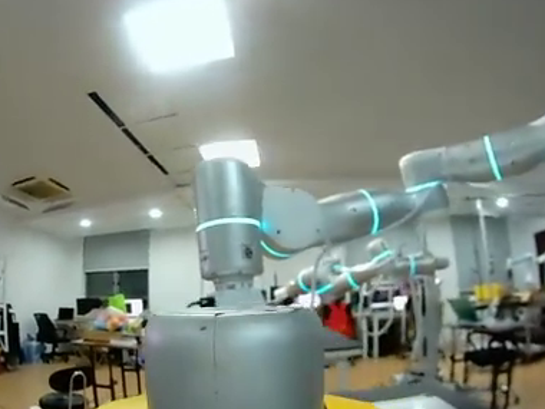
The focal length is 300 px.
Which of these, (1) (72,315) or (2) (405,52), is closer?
(2) (405,52)

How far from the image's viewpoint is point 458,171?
1.935 feet

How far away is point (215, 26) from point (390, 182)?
347.2 cm

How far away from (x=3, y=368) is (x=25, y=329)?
1.024 metres

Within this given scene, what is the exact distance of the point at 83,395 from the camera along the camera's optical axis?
120.4 cm

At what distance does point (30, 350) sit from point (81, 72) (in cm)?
425.3

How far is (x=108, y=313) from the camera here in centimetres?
183.8

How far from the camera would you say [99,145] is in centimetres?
274.4

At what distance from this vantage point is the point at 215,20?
1.588 meters

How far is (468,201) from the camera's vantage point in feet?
14.730

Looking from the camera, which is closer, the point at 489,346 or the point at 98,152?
the point at 489,346

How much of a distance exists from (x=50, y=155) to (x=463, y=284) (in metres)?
6.528

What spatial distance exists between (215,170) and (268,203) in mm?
95

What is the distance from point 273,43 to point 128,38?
96.2 centimetres

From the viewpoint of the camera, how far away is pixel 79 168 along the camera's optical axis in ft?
10.036

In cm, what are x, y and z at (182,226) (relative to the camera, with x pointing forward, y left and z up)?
(512.4, 155.2, -34.9)

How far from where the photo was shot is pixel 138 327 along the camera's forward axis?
6.556ft

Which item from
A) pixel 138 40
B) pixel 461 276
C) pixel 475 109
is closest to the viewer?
pixel 138 40

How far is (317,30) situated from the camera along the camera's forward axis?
71.49 inches

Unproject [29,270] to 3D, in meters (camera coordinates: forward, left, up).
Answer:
(3.835, 4.079, -0.897)

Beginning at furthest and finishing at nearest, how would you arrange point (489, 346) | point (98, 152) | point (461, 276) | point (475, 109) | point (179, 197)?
point (461, 276) > point (179, 197) > point (98, 152) > point (475, 109) > point (489, 346)

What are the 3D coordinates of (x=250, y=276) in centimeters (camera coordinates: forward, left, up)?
(42.7, 3.2, -10.3)

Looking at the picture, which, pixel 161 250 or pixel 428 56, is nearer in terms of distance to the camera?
pixel 428 56
